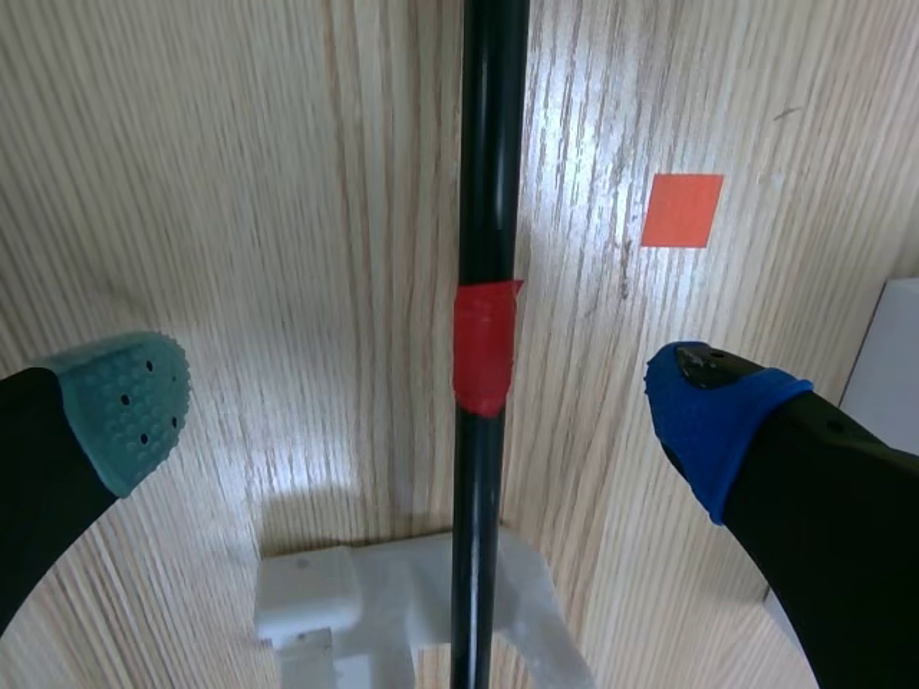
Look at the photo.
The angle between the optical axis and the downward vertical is 32 deg.
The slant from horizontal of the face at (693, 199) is 0 deg.
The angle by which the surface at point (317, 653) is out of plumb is 43 deg.
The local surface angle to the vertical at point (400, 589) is 24 deg.
